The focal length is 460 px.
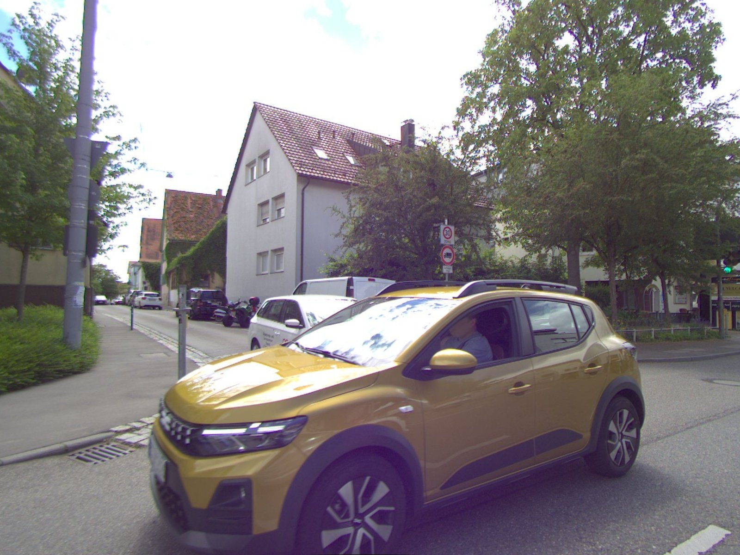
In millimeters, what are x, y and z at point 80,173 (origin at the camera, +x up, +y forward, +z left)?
(1922, 8710, 5552)

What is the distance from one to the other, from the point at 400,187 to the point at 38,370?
498 inches

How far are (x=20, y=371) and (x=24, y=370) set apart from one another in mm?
57

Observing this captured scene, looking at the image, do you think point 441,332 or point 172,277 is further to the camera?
point 172,277

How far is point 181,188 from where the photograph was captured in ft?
166

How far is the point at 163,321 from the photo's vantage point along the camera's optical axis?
70.6ft

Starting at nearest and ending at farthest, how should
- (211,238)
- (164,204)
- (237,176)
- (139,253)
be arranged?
1. (237,176)
2. (211,238)
3. (164,204)
4. (139,253)

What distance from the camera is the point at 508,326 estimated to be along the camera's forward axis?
3849mm

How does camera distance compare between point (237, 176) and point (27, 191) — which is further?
point (237, 176)

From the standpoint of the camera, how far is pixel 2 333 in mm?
8105

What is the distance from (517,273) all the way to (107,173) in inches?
746

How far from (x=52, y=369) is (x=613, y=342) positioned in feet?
28.4

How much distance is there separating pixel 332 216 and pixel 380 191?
869cm

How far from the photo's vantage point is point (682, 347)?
40.6 feet

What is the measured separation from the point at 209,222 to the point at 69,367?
42.9 m

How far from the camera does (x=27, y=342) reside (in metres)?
7.79

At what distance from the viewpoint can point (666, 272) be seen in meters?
16.6

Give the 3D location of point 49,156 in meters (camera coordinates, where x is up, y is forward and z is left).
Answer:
(2.88, 11.21, 7.93)

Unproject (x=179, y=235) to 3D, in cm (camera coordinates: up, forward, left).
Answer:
(402, 4538, 1902)

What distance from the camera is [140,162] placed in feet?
45.6

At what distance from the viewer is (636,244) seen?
14.1 m

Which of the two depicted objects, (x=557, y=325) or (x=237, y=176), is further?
(x=237, y=176)

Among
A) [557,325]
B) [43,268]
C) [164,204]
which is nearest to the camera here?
[557,325]
